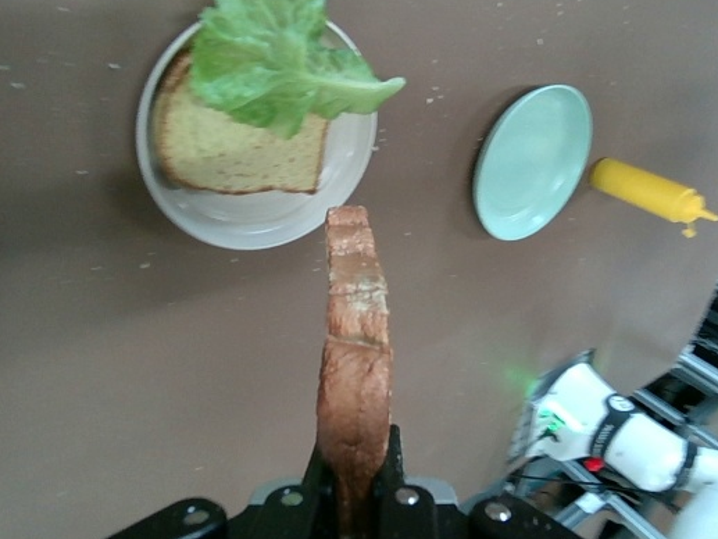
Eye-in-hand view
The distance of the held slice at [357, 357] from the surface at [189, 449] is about 505 mm.
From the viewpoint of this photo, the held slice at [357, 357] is 127 mm away.
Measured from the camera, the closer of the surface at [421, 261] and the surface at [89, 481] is the surface at [89, 481].
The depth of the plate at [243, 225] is 471 mm.
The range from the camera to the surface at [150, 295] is 463 mm.
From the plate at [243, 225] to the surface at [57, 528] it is 336 mm.
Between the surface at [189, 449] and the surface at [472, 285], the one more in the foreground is the surface at [189, 449].
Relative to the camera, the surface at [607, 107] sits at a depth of 715 mm.
